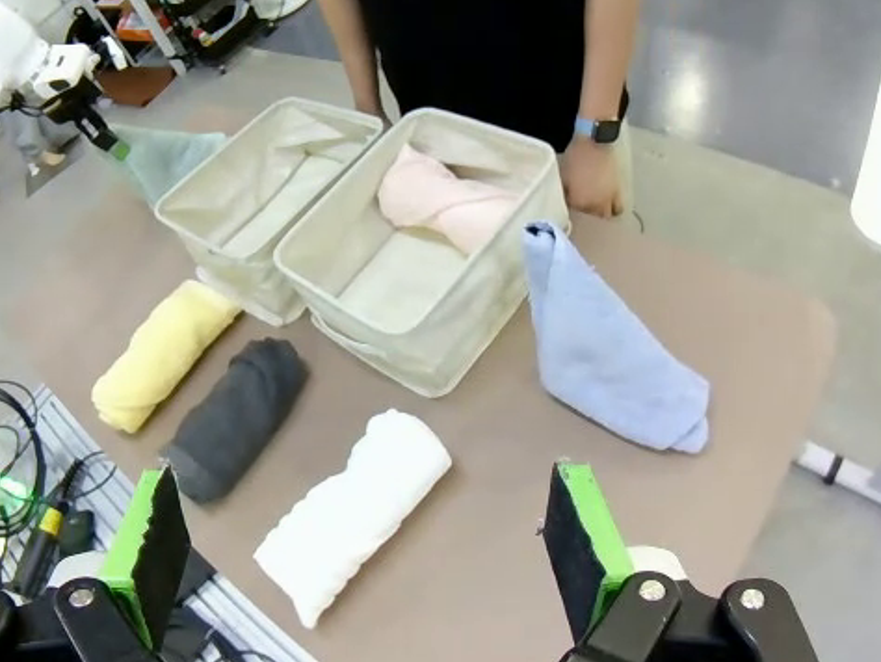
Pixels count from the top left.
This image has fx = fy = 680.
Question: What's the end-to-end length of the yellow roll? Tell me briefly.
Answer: 8.7 inches.

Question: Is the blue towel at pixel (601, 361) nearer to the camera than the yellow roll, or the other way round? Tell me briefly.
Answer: The blue towel is closer to the camera.

